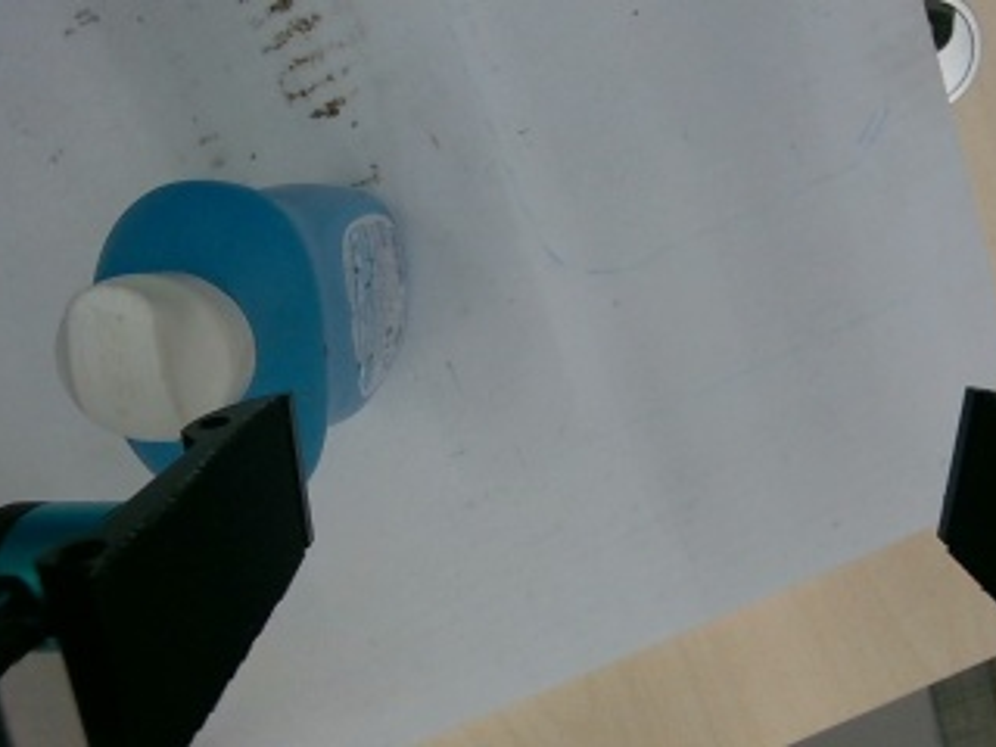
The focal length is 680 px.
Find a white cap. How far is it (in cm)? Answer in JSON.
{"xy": [154, 343], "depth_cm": 12.0}
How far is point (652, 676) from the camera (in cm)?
38.1
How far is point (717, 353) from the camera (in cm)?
33.4
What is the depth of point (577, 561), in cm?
35.3
